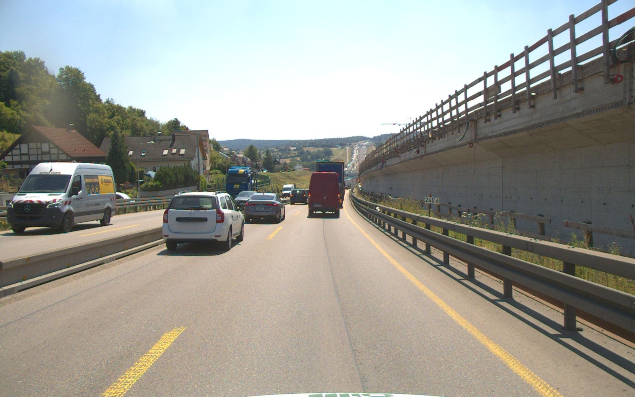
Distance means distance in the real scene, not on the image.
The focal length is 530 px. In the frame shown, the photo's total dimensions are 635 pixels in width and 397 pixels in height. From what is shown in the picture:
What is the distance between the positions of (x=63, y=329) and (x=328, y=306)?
3.35m

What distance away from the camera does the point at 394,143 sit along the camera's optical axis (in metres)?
42.6

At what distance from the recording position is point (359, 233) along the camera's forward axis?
67.8ft

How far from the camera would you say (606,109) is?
11678 mm

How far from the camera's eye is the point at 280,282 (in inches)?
367

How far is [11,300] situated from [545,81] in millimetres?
13325

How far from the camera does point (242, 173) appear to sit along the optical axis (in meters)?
58.9

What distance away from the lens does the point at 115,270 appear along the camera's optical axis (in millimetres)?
10663

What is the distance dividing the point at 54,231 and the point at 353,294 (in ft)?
54.6

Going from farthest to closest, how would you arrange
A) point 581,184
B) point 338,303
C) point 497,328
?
1. point 581,184
2. point 338,303
3. point 497,328

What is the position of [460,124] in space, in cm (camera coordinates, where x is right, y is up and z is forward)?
(583, 287, 2264)

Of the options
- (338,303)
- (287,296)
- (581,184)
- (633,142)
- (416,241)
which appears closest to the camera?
(338,303)

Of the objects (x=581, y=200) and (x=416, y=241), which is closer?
(x=581, y=200)

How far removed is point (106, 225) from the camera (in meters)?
24.1

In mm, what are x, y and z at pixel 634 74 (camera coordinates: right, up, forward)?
(6210, 2285, 10645)

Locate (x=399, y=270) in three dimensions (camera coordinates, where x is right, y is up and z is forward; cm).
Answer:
(157, -147, 1097)

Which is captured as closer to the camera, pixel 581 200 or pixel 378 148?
pixel 581 200

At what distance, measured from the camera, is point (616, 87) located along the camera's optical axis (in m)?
11.2

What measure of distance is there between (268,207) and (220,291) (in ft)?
56.2

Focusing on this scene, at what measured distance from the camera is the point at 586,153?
1453 cm

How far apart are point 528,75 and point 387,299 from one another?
1000 centimetres

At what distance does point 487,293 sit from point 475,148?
46.3 feet
